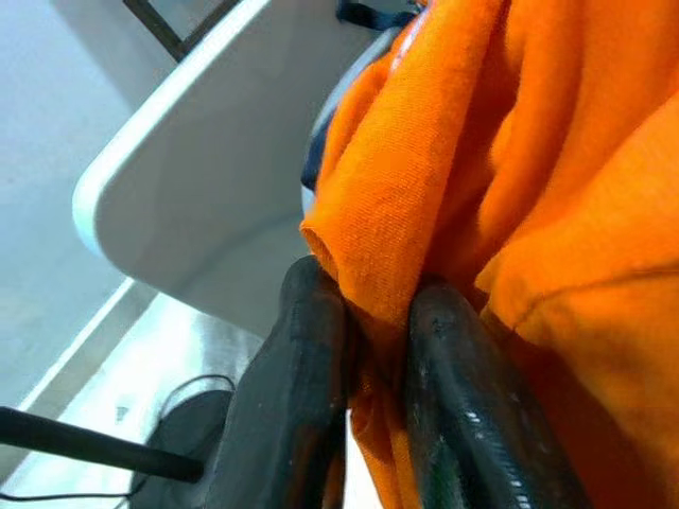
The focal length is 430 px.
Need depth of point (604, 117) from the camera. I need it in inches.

approximately 3.0in

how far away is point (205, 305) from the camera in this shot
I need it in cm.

approximately 28.5cm

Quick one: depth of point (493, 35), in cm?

approximately 8.3cm

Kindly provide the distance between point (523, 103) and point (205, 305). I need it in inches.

approximately 9.7in

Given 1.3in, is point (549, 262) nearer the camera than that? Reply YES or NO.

NO

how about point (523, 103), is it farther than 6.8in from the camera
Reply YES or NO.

NO

